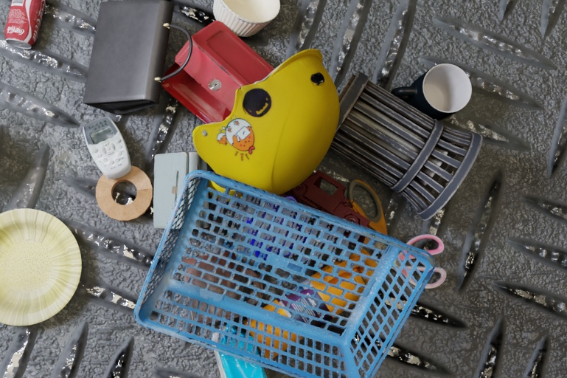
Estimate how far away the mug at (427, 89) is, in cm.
116.2
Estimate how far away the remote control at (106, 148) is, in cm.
112.3
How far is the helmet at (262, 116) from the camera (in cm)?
101.1
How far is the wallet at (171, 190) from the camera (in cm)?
110.4
